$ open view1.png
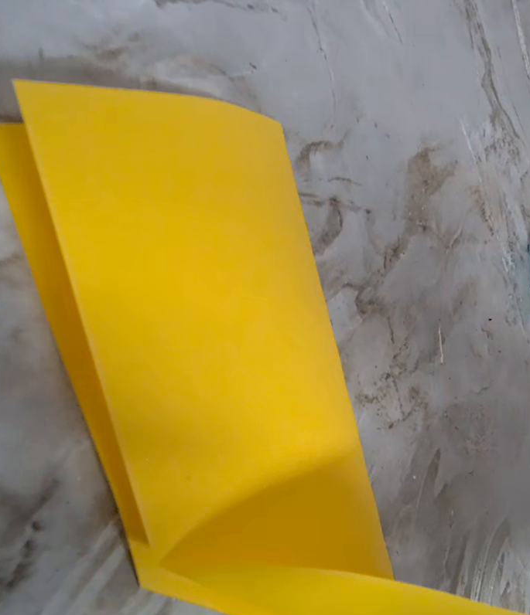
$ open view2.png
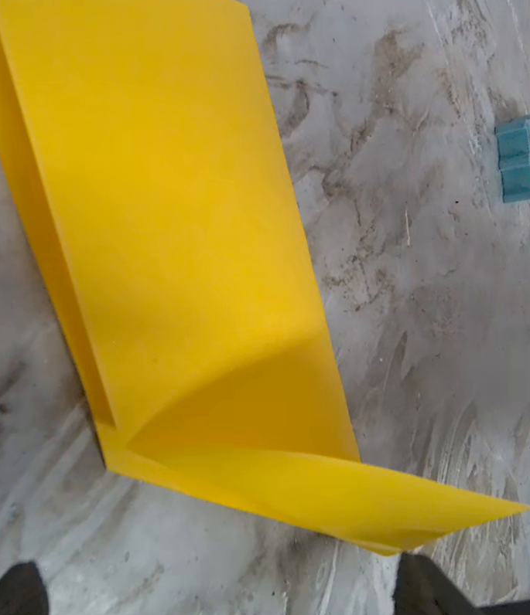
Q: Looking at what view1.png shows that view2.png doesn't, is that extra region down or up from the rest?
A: Up.
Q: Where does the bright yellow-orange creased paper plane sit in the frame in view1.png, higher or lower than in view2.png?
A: Lower.
